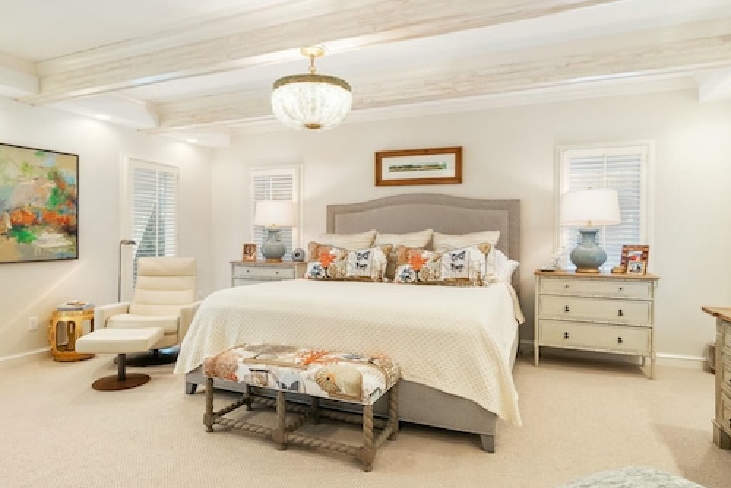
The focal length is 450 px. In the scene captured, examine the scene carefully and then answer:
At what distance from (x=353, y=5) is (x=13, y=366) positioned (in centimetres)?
415

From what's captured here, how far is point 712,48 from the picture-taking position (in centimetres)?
299

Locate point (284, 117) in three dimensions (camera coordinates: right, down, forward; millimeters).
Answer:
(-526, -820, 2901)

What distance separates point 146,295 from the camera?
4355mm

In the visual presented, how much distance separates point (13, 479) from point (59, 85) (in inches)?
121

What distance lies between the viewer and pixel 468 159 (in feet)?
15.5

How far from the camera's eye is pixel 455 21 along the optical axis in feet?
8.04

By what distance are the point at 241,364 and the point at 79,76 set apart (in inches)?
113

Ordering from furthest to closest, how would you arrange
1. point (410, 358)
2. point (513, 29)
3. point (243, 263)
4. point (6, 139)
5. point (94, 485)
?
point (243, 263) > point (6, 139) > point (513, 29) > point (410, 358) > point (94, 485)

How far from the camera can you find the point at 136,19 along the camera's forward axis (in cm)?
300

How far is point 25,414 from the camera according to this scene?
9.60 ft

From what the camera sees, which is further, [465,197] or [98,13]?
[465,197]

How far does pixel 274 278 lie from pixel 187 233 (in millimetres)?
1506

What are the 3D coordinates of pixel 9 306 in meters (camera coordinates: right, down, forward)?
(-3.15, 0.55, 3.98)

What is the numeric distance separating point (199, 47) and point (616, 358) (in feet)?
14.5

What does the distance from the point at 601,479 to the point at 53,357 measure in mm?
4577

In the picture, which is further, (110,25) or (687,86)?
(687,86)

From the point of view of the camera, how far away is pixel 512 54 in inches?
140

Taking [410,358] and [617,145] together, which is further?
[617,145]

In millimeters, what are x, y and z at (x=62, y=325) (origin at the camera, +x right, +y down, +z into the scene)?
(-2789, 742, 4146)

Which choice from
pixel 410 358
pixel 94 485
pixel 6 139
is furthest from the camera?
pixel 6 139

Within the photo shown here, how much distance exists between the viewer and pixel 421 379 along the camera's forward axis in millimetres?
2588

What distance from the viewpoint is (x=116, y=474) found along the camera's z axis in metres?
2.23
